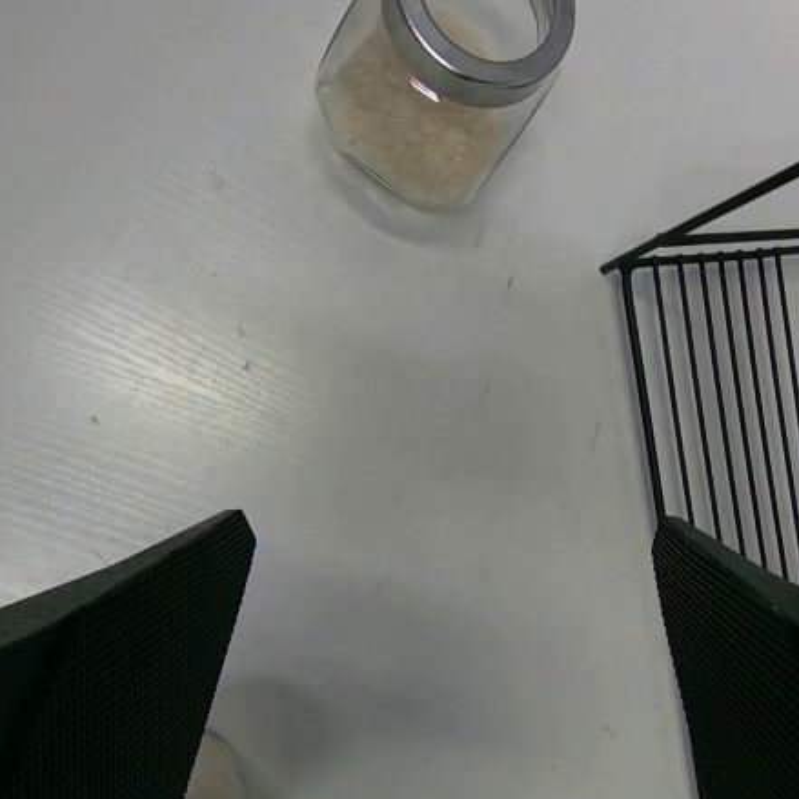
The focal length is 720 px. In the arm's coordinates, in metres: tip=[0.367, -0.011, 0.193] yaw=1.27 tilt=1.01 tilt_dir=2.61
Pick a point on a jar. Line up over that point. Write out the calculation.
Jar: at (428, 95)
Going straight down, the gripper lands at: (329, 512)
Error right in the image ≈ 0.019 m
Error up in the image ≈ 0.149 m
Image right, in the arm's axes = (cos(yaw), sin(yaw)) = (cos(1.27), sin(1.27)) = (0.296, 0.955)
Image up, in the arm's axes = (-sin(yaw), cos(yaw)) = (-0.955, 0.296)
Move = error right × image right + error up × image up = 0.019 × (0.296, 0.955) + 0.149 × (-0.955, 0.296) = (-0.137, 0.062) m
New position = tip + move = (0.367, -0.011) + (-0.137, 0.062) = (0.230, 0.051) m
Length of the move = √((-0.137)² + 0.062²) = 0.150 m
Lined up before moving (within 0.02 m)? 0.150 ≥ 0.02, so no
